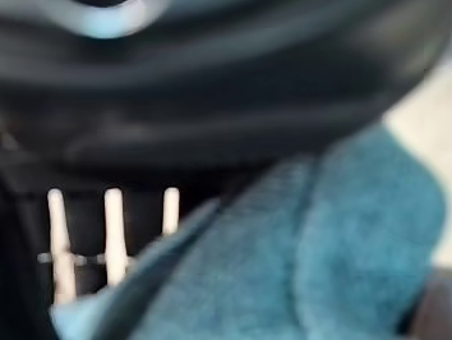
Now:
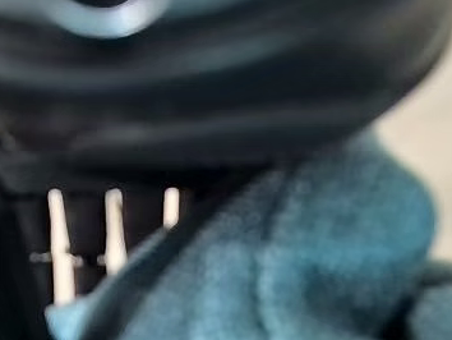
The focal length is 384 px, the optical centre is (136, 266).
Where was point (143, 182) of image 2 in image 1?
on the gripper
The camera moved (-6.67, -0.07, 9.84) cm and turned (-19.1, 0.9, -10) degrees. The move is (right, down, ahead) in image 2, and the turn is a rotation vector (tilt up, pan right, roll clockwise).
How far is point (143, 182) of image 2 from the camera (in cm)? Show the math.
Same point in image 1: it moves with the camera, so can't triangulate
Depth ~ 7.5 cm
